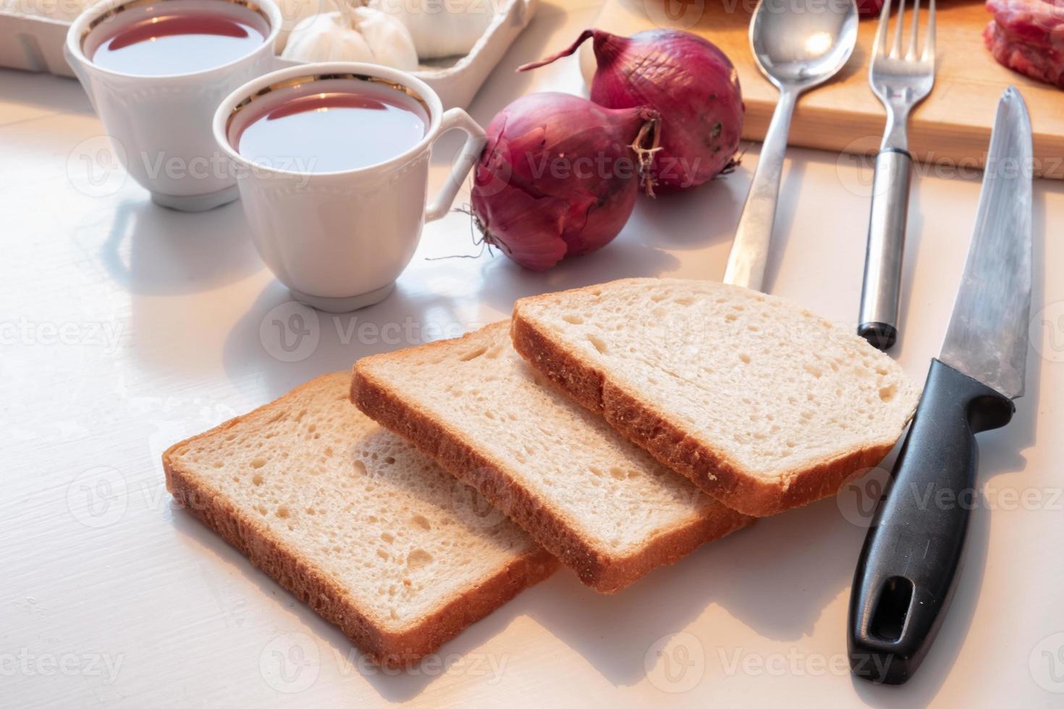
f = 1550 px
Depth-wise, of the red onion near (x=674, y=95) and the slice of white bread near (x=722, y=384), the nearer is the slice of white bread.
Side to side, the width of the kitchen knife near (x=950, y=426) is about 28mm.
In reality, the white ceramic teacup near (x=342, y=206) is 89mm wide.
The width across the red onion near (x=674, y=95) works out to 78mm.
